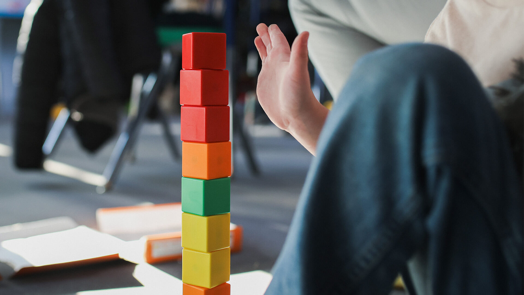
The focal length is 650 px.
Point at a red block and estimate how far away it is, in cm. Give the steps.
Location: (204, 124)
Edge pixels: (180, 123), (229, 123)
Size in pixels = 229 - 180 = 49 px
True size ≈ 3.2 cm
Distance from the camera = focal length · true size / size in pixels = 650 · 3.2 / 49 = 42.4 cm
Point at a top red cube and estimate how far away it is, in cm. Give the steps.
Location: (204, 51)
Edge pixels: (182, 51), (225, 50)
Size in pixels = √((225 - 182)² + (51 - 50)²) = 43 px
True size ≈ 2.8 cm
Distance from the camera = focal length · true size / size in pixels = 650 · 2.8 / 43 = 42.3 cm
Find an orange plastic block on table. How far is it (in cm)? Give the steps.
Location: (206, 160)
Edge pixels: (182, 160), (230, 159)
Size in pixels = √((230 - 182)² + (160 - 159)²) = 48 px
True size ≈ 3.2 cm
Distance from the camera = focal length · true size / size in pixels = 650 · 3.2 / 48 = 43.3 cm
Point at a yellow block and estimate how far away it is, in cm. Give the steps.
Location: (206, 268)
Edge pixels: (182, 268), (229, 266)
Size in pixels = √((229 - 182)² + (268 - 266)²) = 47 px
True size ≈ 3.1 cm
Distance from the camera = focal length · true size / size in pixels = 650 · 3.1 / 47 = 42.9 cm
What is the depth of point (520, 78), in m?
0.351
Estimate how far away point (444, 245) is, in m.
0.304
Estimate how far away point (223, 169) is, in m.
0.441
